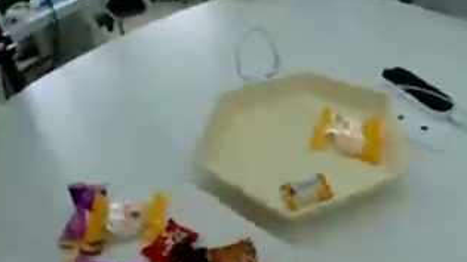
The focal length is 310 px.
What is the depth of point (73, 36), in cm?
192.7
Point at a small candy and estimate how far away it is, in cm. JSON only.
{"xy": [304, 193], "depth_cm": 26.4}
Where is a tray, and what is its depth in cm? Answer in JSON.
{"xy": [255, 141], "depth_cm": 33.4}
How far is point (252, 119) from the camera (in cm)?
36.2
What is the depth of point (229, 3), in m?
0.830
